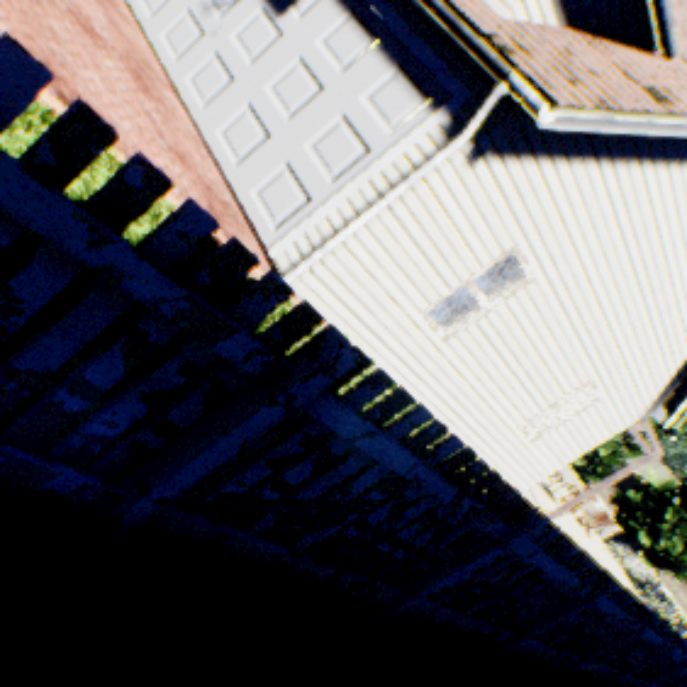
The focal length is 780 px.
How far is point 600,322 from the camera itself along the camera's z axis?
13.7 m

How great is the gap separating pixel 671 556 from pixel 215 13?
3694 cm

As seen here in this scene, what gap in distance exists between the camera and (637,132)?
9871 mm

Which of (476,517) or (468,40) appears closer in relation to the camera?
(476,517)

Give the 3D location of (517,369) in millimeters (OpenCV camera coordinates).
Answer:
(2853, 515, 13674)

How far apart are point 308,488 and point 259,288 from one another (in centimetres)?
135

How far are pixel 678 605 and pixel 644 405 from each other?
49672 mm

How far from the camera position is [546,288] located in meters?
12.2

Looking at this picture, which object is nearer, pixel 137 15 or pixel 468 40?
pixel 468 40

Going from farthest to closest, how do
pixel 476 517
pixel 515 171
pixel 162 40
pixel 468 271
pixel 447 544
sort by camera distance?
pixel 162 40 > pixel 468 271 > pixel 515 171 > pixel 447 544 > pixel 476 517

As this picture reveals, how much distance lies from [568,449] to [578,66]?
9.34 m

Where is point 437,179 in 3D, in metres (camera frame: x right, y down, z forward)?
(1.02, -1.84, 9.55)

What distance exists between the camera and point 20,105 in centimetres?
168

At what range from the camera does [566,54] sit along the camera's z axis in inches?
396

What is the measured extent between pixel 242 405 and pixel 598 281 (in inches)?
427

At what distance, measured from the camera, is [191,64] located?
12.7 meters

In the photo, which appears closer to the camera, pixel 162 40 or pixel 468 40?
pixel 468 40

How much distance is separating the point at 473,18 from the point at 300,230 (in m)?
3.13

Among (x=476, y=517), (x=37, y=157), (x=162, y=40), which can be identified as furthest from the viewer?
(x=162, y=40)

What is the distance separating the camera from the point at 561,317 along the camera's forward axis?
42.8 ft

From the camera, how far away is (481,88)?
31.9 feet

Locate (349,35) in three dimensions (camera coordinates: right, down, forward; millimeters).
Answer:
(-4, -4089, 11229)

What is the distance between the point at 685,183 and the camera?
11.8 m
